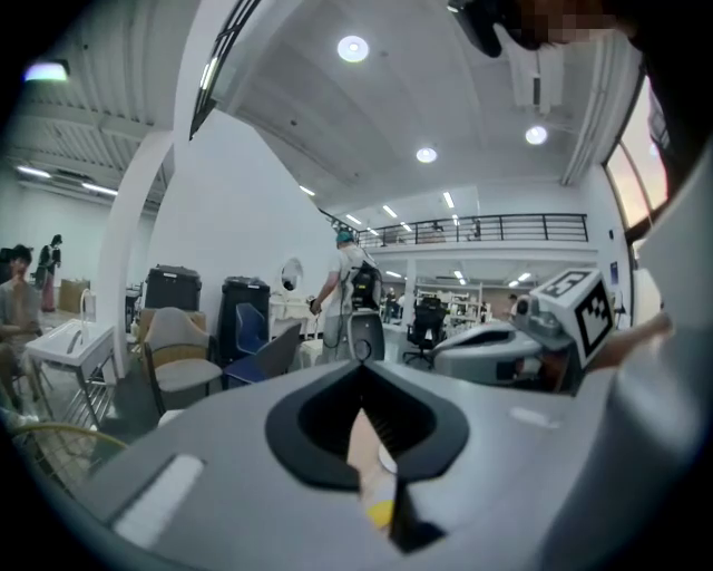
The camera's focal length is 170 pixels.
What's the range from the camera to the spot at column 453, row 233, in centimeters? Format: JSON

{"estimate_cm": 505.4}

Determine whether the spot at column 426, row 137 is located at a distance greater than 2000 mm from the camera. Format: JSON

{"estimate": true}

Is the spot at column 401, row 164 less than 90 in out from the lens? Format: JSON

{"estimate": false}

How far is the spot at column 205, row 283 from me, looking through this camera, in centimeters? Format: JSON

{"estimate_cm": 189.0}

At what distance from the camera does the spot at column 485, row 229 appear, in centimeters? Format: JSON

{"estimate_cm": 423.6}

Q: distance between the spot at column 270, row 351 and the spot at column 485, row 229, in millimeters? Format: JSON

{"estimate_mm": 5838}

